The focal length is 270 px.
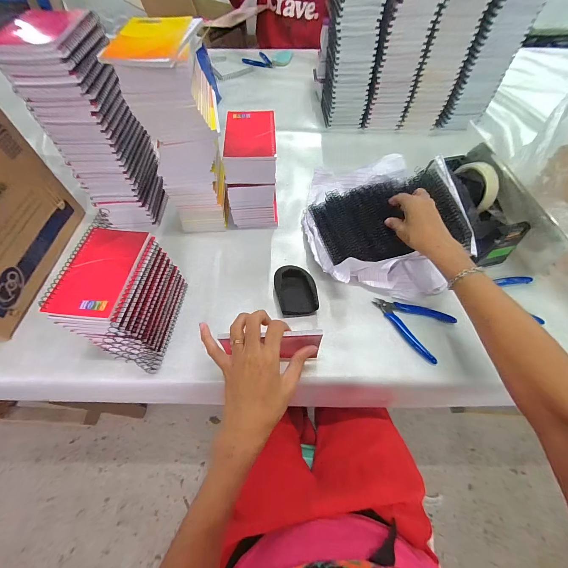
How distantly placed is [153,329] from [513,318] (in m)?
0.43

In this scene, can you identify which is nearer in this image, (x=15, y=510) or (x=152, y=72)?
(x=152, y=72)

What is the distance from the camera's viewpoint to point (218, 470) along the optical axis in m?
0.27

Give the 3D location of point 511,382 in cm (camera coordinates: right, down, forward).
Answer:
(24.2, 10.5, 29.0)

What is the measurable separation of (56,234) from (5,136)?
0.15m

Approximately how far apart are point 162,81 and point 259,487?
561 millimetres

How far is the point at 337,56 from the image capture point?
1.934 feet

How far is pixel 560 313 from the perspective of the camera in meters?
0.45

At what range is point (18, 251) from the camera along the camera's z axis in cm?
41.7

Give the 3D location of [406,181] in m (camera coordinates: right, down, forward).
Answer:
(0.231, -0.194, 0.514)

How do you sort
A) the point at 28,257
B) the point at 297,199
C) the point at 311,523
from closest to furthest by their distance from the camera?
1. the point at 311,523
2. the point at 28,257
3. the point at 297,199

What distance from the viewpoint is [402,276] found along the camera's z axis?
441 millimetres

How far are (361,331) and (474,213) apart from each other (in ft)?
0.89

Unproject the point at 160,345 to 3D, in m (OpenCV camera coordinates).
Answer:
(-0.176, 0.087, 0.387)

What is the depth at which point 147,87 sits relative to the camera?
1.031 feet

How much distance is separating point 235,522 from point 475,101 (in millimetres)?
965

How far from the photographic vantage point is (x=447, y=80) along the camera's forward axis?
618 millimetres

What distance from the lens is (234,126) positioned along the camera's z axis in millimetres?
436

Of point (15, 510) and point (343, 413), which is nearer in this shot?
point (343, 413)

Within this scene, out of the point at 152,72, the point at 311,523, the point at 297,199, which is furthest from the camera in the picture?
the point at 297,199

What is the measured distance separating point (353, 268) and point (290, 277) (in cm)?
9.8

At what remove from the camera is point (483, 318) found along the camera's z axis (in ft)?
1.02

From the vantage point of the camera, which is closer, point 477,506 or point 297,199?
point 297,199
